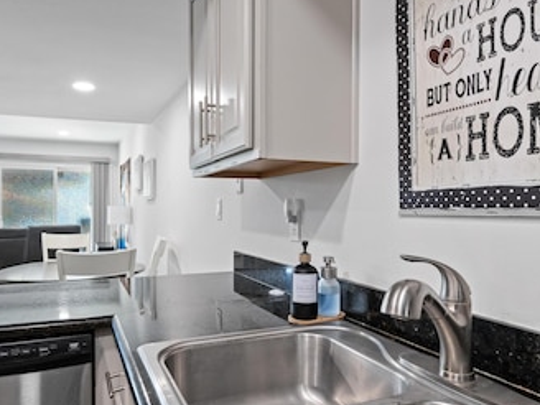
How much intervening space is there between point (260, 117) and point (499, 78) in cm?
57

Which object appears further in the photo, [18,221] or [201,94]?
[18,221]

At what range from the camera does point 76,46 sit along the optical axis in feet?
7.66

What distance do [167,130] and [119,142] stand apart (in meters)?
3.58

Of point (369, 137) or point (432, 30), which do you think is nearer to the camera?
point (432, 30)

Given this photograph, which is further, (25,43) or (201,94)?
(25,43)

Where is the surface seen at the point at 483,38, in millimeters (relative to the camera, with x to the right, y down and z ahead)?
(440, -340, 908)

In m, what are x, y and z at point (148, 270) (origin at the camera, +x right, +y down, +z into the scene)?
(-1.15, 0.64, 3.81)

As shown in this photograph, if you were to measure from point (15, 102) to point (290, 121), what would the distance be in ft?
10.5

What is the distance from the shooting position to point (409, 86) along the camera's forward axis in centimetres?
109

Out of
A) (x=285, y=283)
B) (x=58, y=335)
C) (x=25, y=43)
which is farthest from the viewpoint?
(x=25, y=43)

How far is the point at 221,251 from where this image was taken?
254 cm

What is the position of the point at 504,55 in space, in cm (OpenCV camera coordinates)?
(46, -29, 86)

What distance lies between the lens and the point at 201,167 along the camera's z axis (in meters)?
1.66

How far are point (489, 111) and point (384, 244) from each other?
1.43 ft

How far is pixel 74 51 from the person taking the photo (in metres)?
2.41

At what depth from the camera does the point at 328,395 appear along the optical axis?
1090mm

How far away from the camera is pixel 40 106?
3.56 m

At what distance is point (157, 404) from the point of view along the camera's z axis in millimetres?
717

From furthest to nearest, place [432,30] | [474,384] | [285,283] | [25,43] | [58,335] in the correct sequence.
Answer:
[25,43]
[285,283]
[58,335]
[432,30]
[474,384]

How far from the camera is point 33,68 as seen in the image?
2637mm

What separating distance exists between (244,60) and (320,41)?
0.23m

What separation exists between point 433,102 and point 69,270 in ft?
8.02
